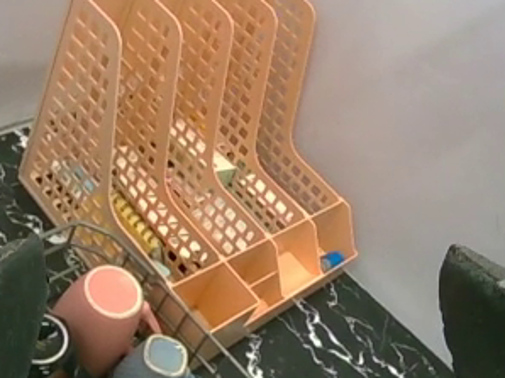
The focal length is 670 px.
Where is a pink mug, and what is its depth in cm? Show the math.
Pixel: (102, 309)
Opposite edges: (76, 282), (130, 350)
Apparent span = sqrt((130 - 76)**2 + (350 - 282)**2) = 87 px
Physical span ~ 8.2 cm
Distance = focal length * physical span / apparent span = 670 * 8.2 / 87 = 63.1 cm
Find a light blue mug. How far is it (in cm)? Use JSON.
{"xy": [151, 377], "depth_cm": 58.7}
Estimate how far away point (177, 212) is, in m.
0.761
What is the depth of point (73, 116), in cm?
71.2
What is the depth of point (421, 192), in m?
0.879
